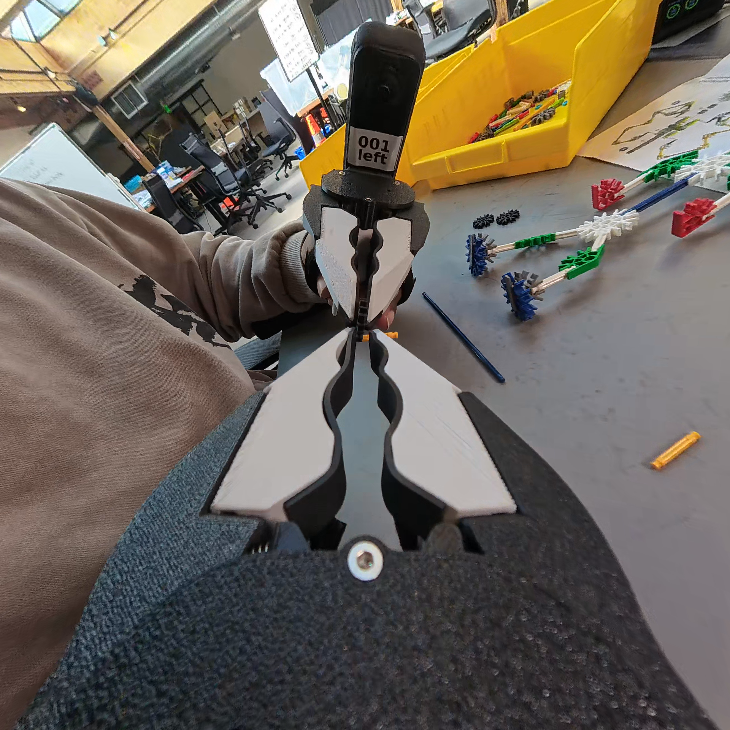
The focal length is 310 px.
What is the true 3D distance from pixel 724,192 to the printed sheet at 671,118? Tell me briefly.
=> The distance is about 0.147 meters.
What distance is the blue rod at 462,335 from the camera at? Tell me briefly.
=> 0.251 meters.
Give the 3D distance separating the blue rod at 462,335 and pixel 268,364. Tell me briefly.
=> About 0.367 meters, straight-line.
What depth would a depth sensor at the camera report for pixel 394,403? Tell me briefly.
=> Close to 0.099 meters.
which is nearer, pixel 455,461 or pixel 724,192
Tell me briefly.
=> Pixel 455,461 is the nearer one.
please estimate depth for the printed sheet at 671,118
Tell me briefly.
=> The depth is 0.303 meters.
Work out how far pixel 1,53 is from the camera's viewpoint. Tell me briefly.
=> 4.367 meters, roughly.
